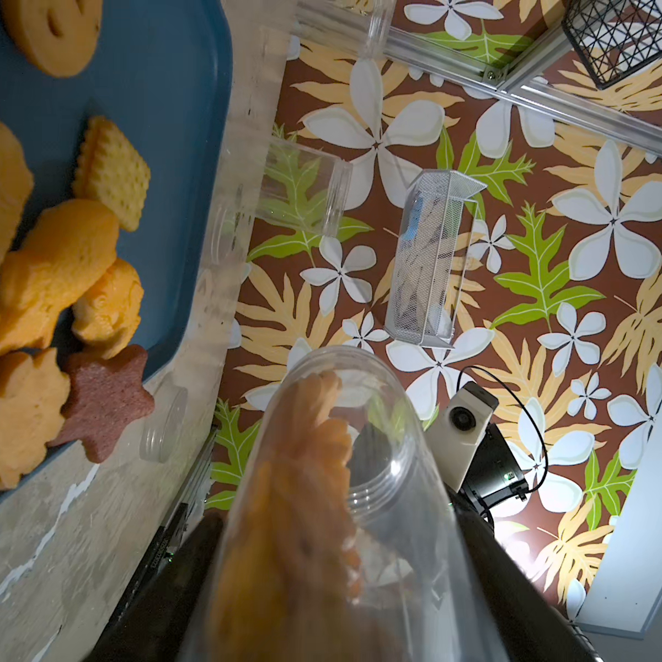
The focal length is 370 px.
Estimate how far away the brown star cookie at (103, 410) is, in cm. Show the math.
Actual span ~ 4.7 cm
Endpoints: (93, 461), (116, 355)
Span in the image = sqrt((116 - 93)**2 + (461 - 355)**2) = 108 px
Depth = focal length * actual span / span in the image = 370 * 4.7 / 108 = 16.1 cm
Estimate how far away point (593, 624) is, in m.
0.965
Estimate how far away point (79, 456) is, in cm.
20.9
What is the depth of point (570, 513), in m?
0.847
